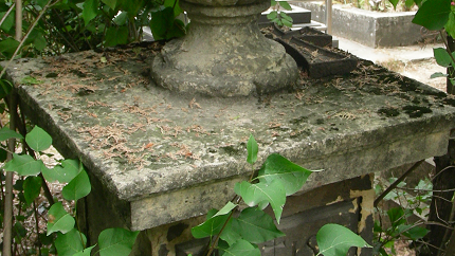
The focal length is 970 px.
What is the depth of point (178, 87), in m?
1.705
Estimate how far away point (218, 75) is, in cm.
170.4
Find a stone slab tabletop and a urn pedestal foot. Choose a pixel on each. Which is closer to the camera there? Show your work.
Stone slab tabletop: at (217, 131), depth ≈ 156.7 cm
Urn pedestal foot: at (223, 56), depth ≈ 172.5 cm
Comparison: 156.7 < 172.5
Answer: stone slab tabletop
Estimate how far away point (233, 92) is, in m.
1.693
